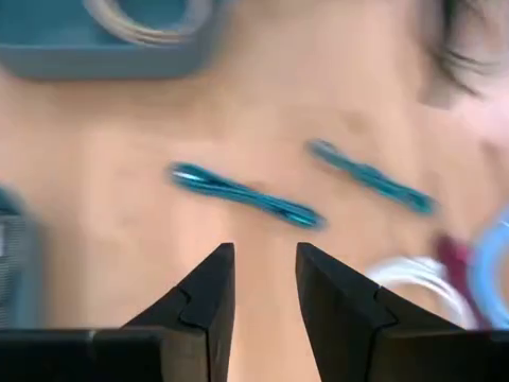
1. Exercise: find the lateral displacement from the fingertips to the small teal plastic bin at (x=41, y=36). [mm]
left by 223 mm
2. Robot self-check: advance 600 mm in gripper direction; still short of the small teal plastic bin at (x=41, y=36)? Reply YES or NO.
NO
